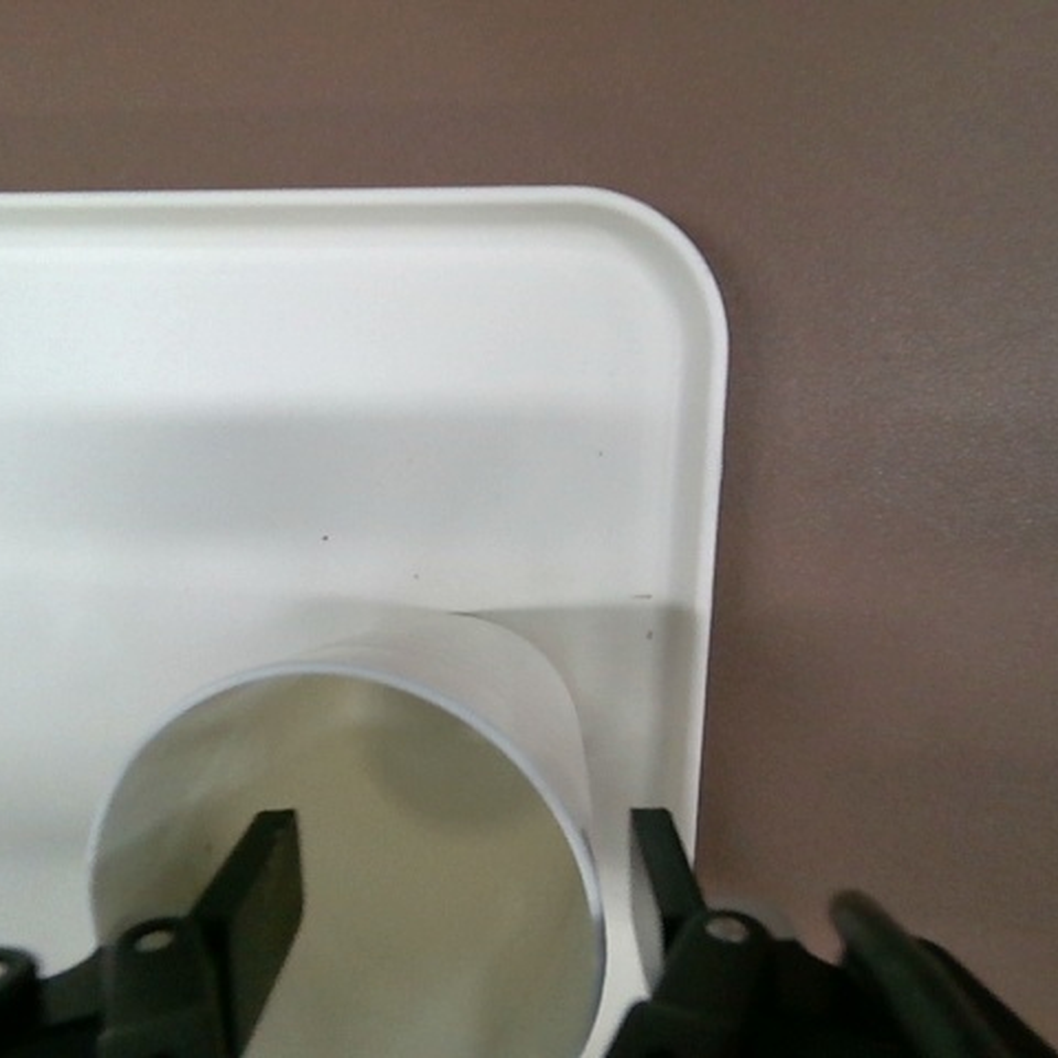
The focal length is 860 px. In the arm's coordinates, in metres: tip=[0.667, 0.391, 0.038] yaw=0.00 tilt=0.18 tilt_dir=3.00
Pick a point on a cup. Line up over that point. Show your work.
Cup: pixel (419, 743)
Going straight down, the gripper lands at: (492, 781)
Gap right in the image ≈ -0.017 m
Gap up in the image ≈ 0.008 m
Image right, in the arm's axes = (cos(yaw), sin(yaw)) = (cos(0.00), sin(0.00)) = (1.000, 0.000)
Image up, in the arm's axes = (-sin(yaw), cos(yaw)) = (0.000, 1.000)
Move = gap right × image right + gap up × image up = -0.017 × (1.000, 0.000) + 0.008 × (0.000, 1.000) = (-0.017, 0.008) m
Goal = tip + move = (0.667, 0.391) + (-0.017, 0.008) = (0.650, 0.399) m
Distance to move = √((-0.017)² + 0.008²) = 0.019 m
Lined up already (within 0.02 m)? 0.019 < 0.02, so yes
